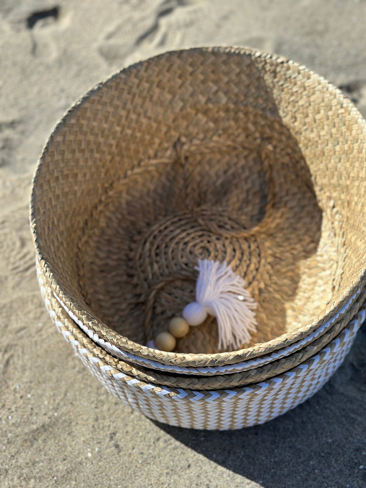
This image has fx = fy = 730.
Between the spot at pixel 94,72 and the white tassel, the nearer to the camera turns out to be the white tassel.
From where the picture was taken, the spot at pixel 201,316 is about 690 mm away.
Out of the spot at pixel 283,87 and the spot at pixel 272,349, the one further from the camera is the spot at pixel 283,87.
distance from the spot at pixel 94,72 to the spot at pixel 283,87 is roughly 306 mm
